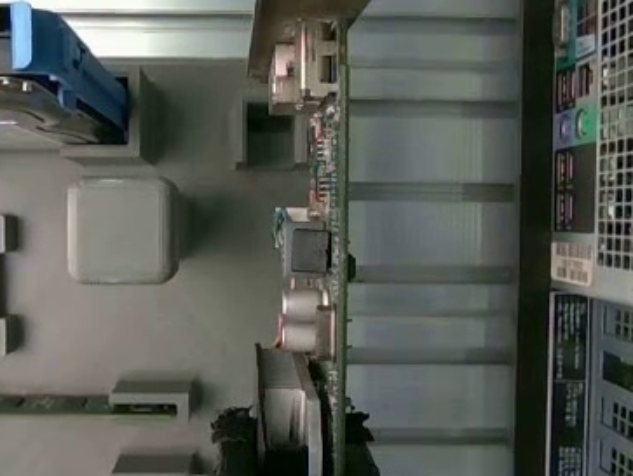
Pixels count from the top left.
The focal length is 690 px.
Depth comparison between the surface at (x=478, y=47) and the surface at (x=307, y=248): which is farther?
surface at (x=478, y=47)
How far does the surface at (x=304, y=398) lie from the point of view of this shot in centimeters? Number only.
13.3
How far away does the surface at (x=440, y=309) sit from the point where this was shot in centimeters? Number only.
33.8
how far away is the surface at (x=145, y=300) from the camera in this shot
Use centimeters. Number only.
32.0
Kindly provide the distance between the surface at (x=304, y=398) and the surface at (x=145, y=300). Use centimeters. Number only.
20.3
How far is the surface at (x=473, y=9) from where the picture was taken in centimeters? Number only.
33.3
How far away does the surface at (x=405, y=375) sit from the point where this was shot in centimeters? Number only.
33.8
